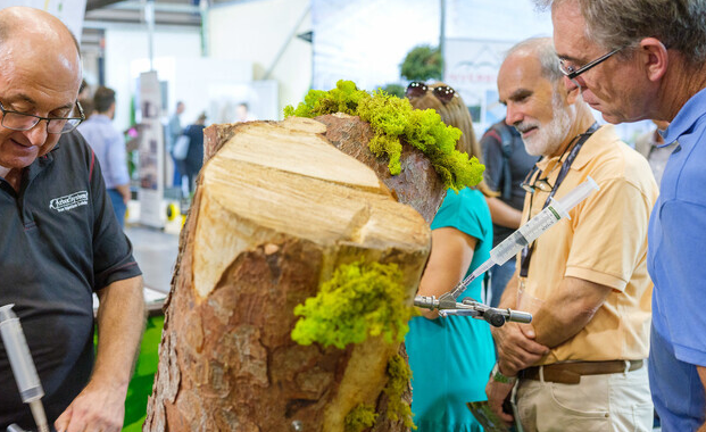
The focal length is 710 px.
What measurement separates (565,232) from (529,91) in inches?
18.8

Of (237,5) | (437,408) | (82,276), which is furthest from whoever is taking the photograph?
(237,5)

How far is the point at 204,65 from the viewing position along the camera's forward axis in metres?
11.8

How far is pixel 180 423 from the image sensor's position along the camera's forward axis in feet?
3.57

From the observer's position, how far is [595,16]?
4.07 feet

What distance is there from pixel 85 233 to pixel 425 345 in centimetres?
107

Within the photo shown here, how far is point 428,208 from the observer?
1538 millimetres

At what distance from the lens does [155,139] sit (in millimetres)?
9010

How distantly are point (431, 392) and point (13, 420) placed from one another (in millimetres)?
1214

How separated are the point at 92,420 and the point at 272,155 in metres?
0.81

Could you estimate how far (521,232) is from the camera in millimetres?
1556

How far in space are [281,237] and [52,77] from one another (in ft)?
3.14

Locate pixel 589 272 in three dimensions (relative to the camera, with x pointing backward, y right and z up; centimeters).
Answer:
(-188, 61, -14)

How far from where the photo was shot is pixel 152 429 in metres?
1.18

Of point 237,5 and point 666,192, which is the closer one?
point 666,192

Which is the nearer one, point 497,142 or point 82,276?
point 82,276

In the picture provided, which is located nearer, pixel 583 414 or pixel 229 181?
pixel 229 181

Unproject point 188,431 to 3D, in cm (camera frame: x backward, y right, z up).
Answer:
(-107, -25, -33)

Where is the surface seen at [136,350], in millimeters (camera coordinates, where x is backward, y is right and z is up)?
(-1854, -567, -354)

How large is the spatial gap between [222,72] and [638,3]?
11422 millimetres

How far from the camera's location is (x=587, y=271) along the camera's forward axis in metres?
1.88

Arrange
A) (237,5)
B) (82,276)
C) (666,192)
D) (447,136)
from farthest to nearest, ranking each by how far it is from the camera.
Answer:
(237,5)
(82,276)
(447,136)
(666,192)

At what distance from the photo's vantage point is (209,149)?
123cm
